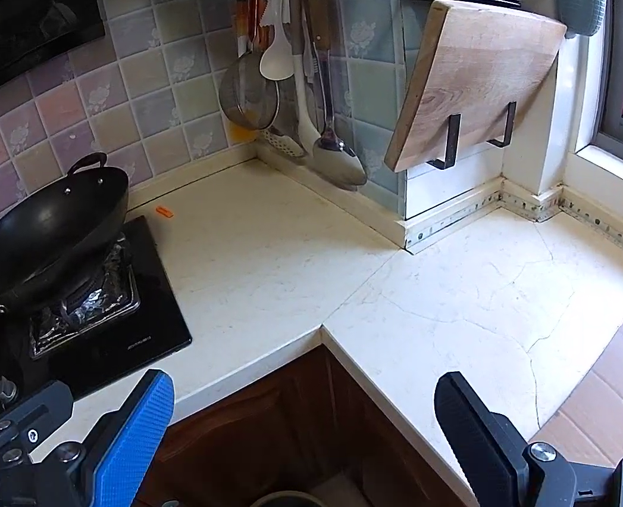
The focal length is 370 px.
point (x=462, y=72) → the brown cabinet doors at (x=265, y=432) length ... 65.7 centimetres
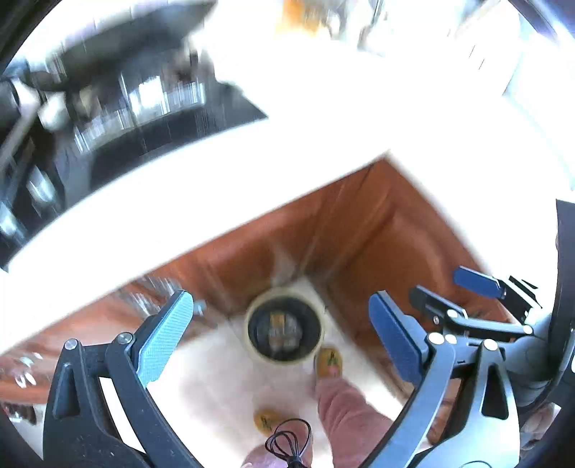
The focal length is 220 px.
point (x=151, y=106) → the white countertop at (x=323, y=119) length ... 25.7 centimetres
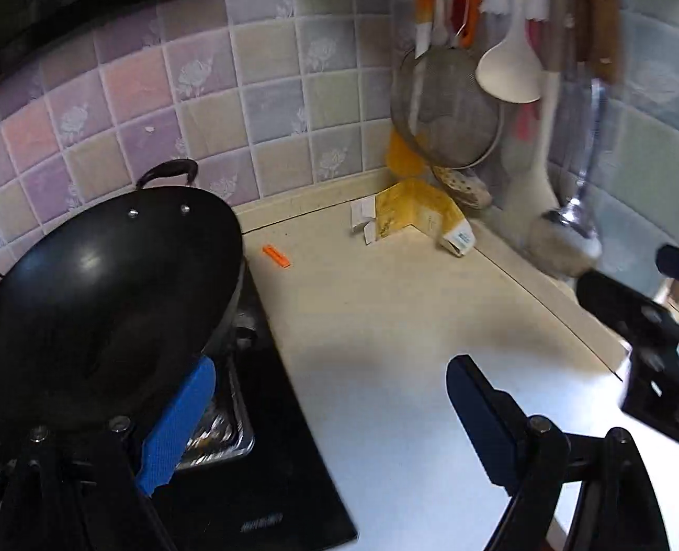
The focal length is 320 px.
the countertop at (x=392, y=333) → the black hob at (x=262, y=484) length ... 23.9 centimetres
